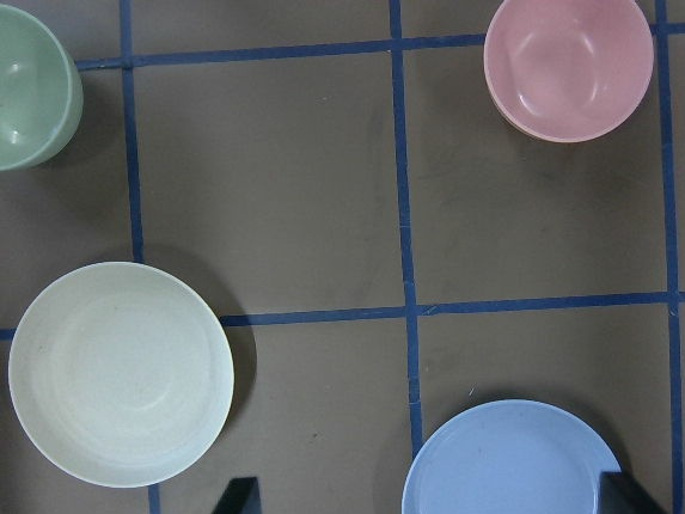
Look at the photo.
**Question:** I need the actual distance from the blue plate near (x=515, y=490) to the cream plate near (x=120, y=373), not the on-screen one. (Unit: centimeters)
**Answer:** about 37.8 cm

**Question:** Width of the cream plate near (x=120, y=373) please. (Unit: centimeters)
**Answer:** about 19.6 cm

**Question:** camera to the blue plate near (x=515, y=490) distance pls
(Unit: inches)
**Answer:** about 20.1 in

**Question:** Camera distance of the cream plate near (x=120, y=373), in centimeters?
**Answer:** about 50.6 cm

